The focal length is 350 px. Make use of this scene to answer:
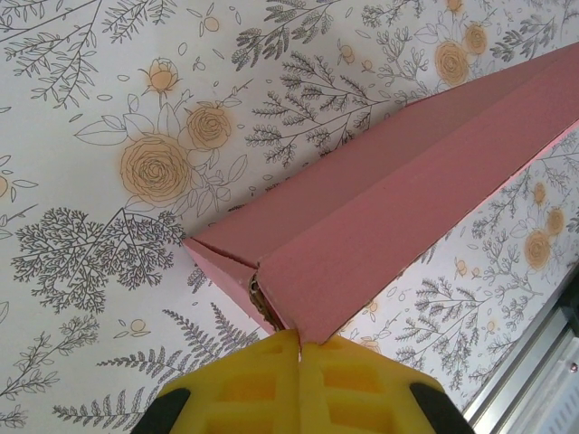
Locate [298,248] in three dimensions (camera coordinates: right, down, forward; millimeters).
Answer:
(2, 9, 100)

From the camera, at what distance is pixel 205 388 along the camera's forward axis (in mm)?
64

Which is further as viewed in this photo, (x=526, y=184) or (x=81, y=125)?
(x=526, y=184)

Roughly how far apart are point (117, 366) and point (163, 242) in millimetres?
74

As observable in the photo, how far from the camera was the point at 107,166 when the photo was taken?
196mm

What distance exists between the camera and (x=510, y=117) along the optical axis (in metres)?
0.132

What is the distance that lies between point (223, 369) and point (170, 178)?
159mm

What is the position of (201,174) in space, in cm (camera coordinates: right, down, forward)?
(-5.6, -2.7, 21.7)

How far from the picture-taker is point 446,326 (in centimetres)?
29.9

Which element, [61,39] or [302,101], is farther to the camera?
[302,101]

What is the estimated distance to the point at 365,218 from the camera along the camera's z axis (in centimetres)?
10.6

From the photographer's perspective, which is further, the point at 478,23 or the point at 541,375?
the point at 541,375

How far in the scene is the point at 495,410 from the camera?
0.323 metres

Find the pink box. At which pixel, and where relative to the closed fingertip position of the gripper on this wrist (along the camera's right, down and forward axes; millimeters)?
(389, 190), offset (29, -43, 18)

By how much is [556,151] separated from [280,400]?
0.423 metres

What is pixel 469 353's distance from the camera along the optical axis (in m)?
0.310

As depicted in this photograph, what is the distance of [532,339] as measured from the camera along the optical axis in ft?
1.136

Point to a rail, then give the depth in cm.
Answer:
[534, 371], 34.7 cm

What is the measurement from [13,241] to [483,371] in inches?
14.49
